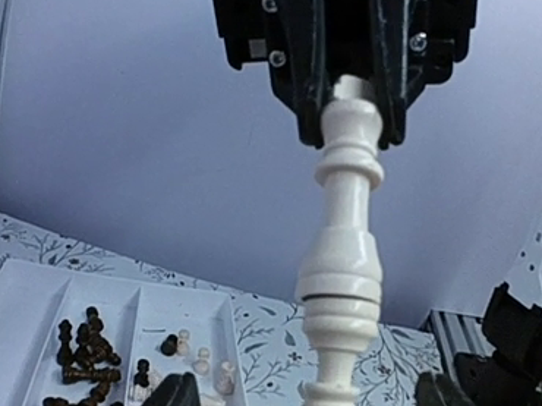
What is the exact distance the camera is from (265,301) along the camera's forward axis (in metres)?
0.647

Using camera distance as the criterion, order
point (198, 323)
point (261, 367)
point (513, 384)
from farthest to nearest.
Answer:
1. point (198, 323)
2. point (261, 367)
3. point (513, 384)

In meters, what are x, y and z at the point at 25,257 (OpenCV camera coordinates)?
(-0.321, 0.077, 0.602)

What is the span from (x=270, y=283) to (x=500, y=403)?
0.353 metres

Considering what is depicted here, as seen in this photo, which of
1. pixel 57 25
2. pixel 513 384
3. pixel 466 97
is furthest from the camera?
pixel 57 25

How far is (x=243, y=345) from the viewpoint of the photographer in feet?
1.792

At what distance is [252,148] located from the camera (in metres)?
0.651

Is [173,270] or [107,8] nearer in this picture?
[107,8]

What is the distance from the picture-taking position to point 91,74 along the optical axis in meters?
0.661

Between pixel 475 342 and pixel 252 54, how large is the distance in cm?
58.0

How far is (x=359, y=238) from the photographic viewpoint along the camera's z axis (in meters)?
0.099

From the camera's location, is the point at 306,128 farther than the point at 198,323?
No

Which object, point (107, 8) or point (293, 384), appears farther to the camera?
point (107, 8)

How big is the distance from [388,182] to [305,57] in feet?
1.802

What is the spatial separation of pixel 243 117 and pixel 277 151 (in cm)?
6.2

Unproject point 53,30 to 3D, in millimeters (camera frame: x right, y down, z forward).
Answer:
(-322, -243, 653)

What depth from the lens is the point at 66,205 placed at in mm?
726

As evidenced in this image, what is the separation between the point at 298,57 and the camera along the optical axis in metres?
0.122

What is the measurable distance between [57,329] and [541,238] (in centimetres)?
47.8

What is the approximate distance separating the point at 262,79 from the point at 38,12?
359 millimetres

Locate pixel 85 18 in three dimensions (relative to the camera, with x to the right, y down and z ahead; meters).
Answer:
(-0.266, -0.253, 0.640)

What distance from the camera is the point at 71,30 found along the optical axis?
0.648 meters

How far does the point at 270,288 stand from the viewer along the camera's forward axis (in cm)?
70.2
